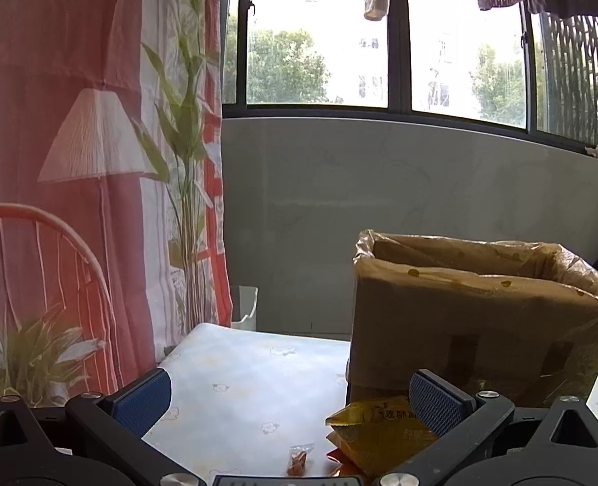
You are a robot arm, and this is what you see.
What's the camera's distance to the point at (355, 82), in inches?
65.1 in

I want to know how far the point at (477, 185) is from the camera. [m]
1.599 m

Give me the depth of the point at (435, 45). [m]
1.594 m

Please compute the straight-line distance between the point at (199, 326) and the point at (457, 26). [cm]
184.1 cm

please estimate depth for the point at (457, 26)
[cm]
156.2 cm

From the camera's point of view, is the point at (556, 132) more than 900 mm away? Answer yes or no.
yes

